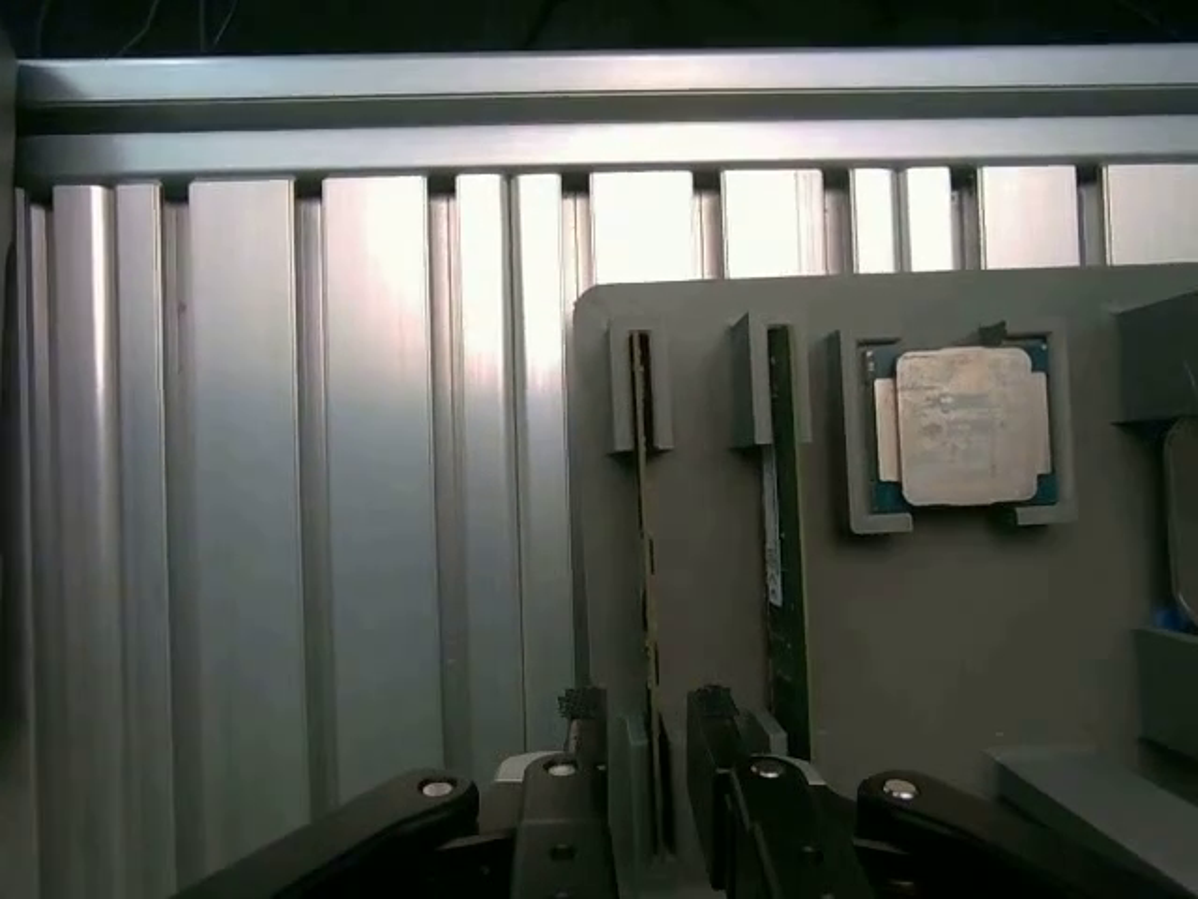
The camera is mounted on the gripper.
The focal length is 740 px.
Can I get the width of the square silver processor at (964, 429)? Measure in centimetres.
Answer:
I'd estimate 4.8 centimetres.
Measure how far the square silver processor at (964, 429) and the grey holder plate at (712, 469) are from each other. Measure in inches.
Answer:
Somewhere around 2.7 inches.
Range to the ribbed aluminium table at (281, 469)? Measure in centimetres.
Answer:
About 21.8 centimetres from the camera.
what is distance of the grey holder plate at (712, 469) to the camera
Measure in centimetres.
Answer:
21.4 centimetres from the camera.
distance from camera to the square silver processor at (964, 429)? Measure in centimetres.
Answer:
The square silver processor at (964, 429) sits about 20.2 centimetres away.
